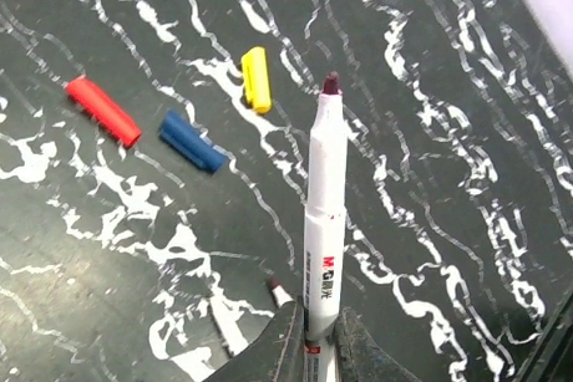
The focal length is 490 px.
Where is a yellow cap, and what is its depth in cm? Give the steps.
Location: (257, 79)
Edge pixels: (252, 48), (259, 113)
Size in the image = √((259 - 252)² + (113 - 48)²) = 65 px
Actual size ≈ 4.4 cm
Distance from the camera = focal length × actual size / size in the image = 490 × 4.4 / 65 = 33.2 cm
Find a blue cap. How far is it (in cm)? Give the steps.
Location: (192, 142)
Edge pixels: (162, 121), (220, 167)
Size in the image = √((220 - 162)² + (167 - 121)²) = 74 px
Actual size ≈ 4.1 cm
Distance from the camera = focal length × actual size / size in the image = 490 × 4.1 / 74 = 27.1 cm
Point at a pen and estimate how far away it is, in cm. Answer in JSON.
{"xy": [323, 222], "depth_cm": 11.6}
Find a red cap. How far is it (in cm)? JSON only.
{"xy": [100, 96], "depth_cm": 25.8}
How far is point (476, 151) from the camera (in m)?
0.43
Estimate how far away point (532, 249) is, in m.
0.44
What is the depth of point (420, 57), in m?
0.42
